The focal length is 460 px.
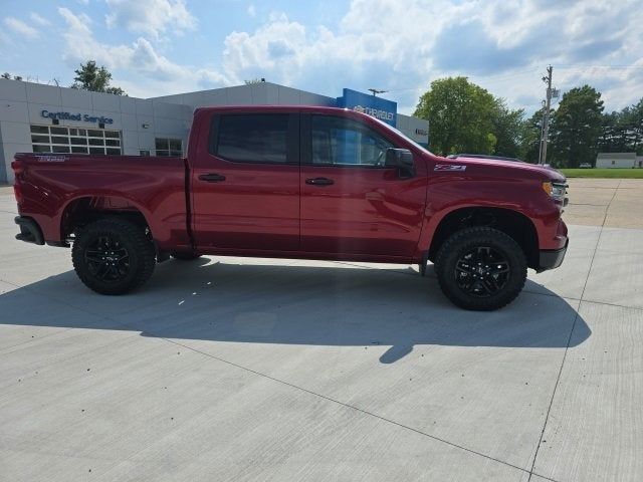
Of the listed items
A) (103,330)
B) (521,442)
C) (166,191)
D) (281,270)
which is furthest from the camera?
(281,270)

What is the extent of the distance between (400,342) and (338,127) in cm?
223

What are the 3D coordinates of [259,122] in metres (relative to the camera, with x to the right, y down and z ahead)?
(-0.65, -1.24, 4.80)

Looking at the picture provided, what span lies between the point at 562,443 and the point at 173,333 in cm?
299

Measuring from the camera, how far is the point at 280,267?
6379 mm

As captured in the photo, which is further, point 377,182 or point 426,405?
point 377,182

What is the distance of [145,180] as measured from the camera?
481 centimetres

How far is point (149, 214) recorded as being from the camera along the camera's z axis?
16.0 feet

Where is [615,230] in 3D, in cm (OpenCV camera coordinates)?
(643, -23, 1005)

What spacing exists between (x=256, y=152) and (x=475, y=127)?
68.7 metres

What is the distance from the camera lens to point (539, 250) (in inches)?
178

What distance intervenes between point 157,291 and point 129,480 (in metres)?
3.27

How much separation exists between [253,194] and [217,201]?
0.39 metres

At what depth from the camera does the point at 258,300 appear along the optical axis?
4906mm

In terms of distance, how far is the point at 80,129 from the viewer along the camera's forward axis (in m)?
27.9

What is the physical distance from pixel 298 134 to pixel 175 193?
1.43m

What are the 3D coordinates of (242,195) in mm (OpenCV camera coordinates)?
(-806, -467, 4691)

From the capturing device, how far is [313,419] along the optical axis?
2.68m

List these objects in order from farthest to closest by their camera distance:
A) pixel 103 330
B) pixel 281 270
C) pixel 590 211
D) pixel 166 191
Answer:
pixel 590 211, pixel 281 270, pixel 166 191, pixel 103 330

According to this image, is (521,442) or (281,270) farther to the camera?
(281,270)

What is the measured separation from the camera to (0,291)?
16.8 feet

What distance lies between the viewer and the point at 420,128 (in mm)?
50812

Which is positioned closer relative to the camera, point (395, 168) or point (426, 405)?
point (426, 405)
